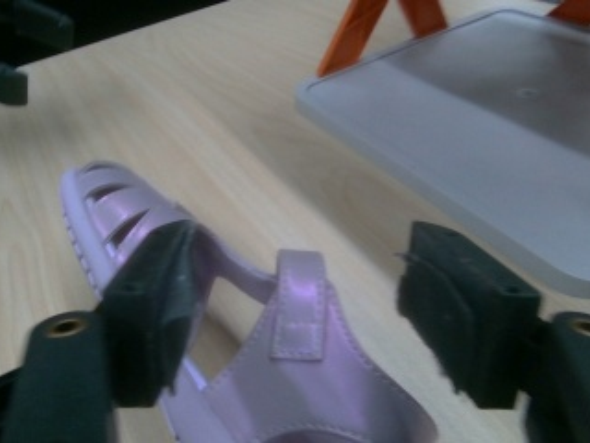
What is the distance between the camera and pixel x=389, y=359?

About 16.9 centimeters

From where this photo was taken, how far away is the back strap seen at x=299, y=309?

About 10.9 centimeters

Is pixel x=295, y=381 nearer to the camera than pixel x=294, y=253, or the other way round?

Pixel x=295, y=381

What's the distance from my viewpoint to pixel x=528, y=124?

About 26.4 centimeters

So is pixel x=467, y=100 further from the camera than 40 centimeters, would you say?

No

Please tell me the depth of pixel x=434, y=43 as seen from the camera.

About 35.4 centimeters

